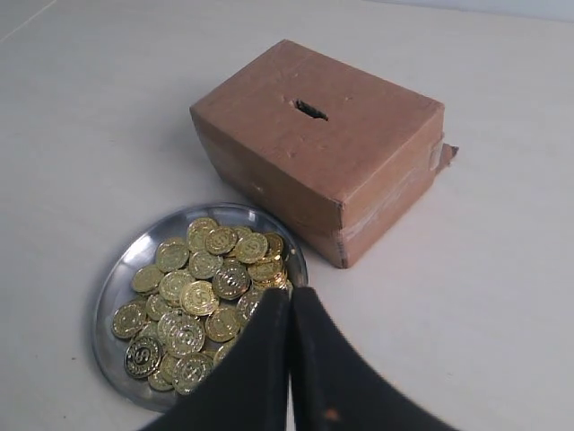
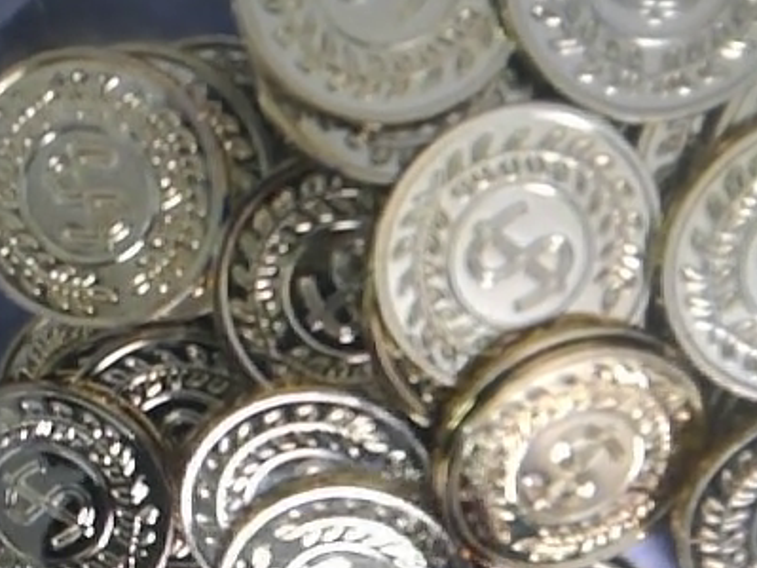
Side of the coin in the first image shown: left.
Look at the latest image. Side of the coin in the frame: right.
